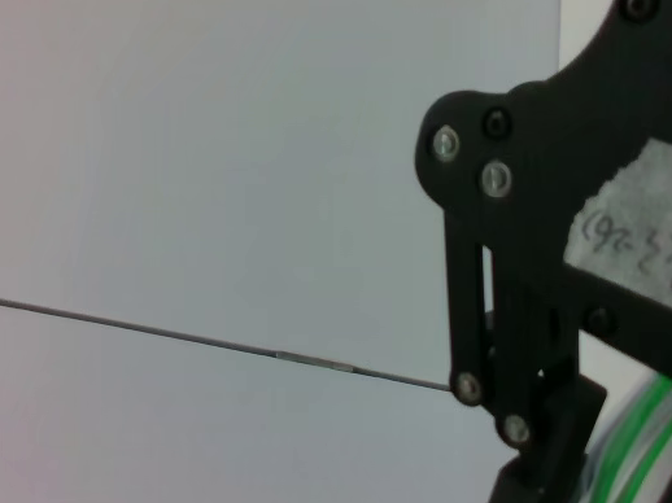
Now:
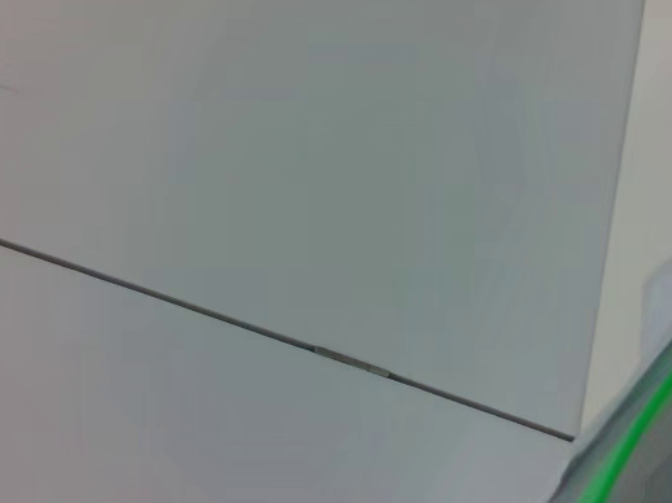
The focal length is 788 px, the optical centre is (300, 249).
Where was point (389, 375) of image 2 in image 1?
[354, 369]
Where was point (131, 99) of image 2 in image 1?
[64, 132]
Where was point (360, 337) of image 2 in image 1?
[321, 336]
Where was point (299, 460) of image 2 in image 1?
[277, 466]
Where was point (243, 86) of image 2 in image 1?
[174, 104]
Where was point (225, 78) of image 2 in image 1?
[155, 99]
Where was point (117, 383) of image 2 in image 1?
[86, 416]
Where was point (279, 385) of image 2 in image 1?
[248, 395]
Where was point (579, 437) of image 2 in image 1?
hidden
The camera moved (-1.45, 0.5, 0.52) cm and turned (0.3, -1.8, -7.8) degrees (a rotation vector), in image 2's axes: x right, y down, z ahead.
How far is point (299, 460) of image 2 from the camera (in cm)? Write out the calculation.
Same point in image 1: (277, 466)
Lens distortion: small
Corrected for the turn = (277, 466) rotated by (-0.3, 1.8, 7.8) degrees = (272, 467)
Disparity in x = 272 - 299 = -27 px
Pixels from centre = 272 - 300 = -28 px
Depth = (focal length * move right - pixels from centre * move ahead) / disparity = (788 * (-1.45) - (-28) * 0.52) / (-27) = (-1142.6 - (-14.56)) / (-27) = -1128.04 / (-27) = 41.8 cm
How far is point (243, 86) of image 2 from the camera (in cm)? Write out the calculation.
Same point in image 1: (174, 104)
Lens distortion: small
Corrected for the turn = (174, 104) rotated by (-0.3, 1.8, 7.8) degrees = (220, 95)
Disparity in x = 220 - 243 = -23 px
Pixels from centre = 220 - 300 = -80 px
Depth = (focal length * move right - pixels from centre * move ahead) / disparity = (788 * (-1.45) - (-80) * 0.52) / (-23) = (-1142.6 - (-41.6)) / (-23) = -1101 / (-23) = 47.9 cm
